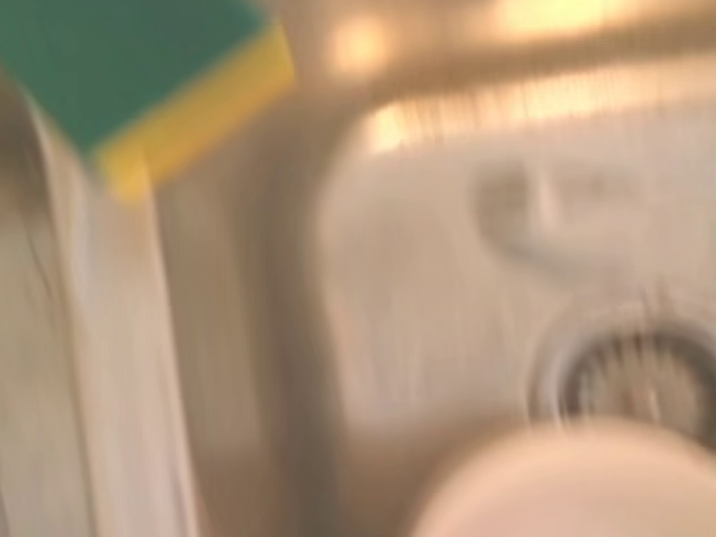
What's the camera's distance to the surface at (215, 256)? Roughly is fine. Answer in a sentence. In camera coordinates, the surface at (215, 256) has a depth of 19 inches.
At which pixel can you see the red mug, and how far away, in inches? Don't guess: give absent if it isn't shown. absent
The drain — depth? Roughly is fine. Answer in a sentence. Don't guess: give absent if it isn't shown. From where the picture was taken, the drain is about 18 inches away.
